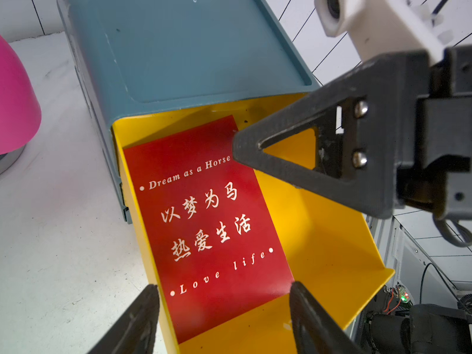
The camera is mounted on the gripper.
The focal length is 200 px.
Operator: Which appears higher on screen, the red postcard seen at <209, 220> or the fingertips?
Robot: The red postcard seen at <209, 220>
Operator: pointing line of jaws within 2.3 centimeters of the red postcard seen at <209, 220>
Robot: Yes
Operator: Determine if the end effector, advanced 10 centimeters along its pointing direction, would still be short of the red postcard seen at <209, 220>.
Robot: No
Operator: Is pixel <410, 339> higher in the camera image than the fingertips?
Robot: No
